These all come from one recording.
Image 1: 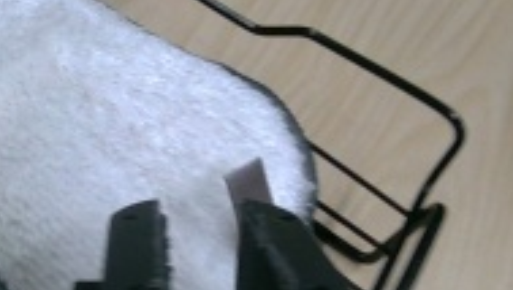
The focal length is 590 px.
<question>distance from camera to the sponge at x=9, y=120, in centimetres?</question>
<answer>13.9cm</answer>
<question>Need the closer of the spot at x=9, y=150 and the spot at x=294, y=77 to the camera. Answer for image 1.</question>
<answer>The spot at x=9, y=150</answer>
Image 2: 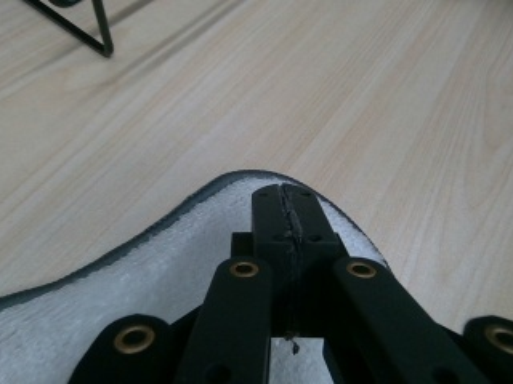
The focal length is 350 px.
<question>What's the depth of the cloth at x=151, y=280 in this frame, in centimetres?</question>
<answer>10.4cm</answer>
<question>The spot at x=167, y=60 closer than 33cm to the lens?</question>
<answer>Yes</answer>
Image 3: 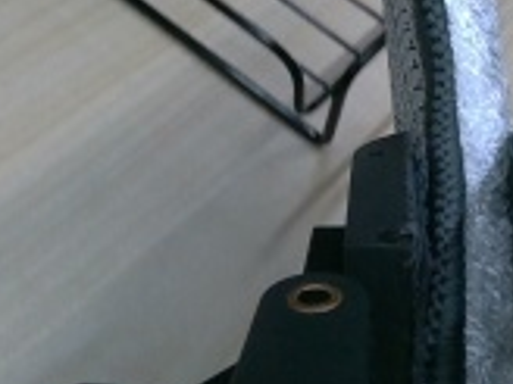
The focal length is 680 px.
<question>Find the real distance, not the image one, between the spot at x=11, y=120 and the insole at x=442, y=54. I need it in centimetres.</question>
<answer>17.0cm</answer>
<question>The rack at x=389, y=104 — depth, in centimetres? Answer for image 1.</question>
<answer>27.2cm</answer>
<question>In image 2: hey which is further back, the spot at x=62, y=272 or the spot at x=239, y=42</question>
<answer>The spot at x=239, y=42</answer>
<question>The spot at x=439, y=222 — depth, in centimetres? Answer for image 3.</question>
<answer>9.0cm</answer>
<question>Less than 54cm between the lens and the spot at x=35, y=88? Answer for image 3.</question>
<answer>Yes</answer>
